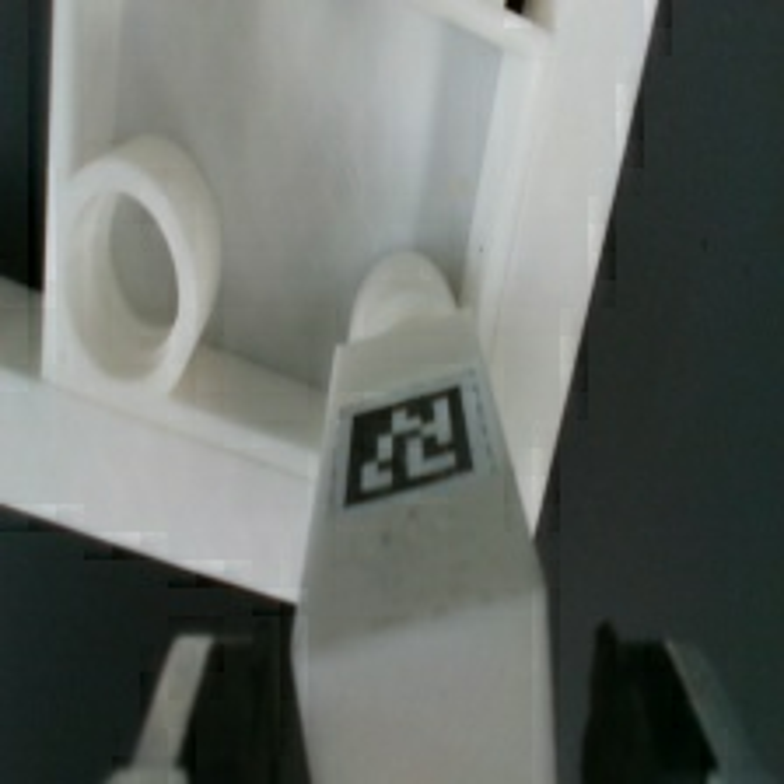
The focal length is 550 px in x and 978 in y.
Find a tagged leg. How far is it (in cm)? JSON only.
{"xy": [421, 526], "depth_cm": 7.7}
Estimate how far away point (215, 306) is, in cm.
15.4
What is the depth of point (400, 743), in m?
0.070
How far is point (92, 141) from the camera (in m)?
0.131
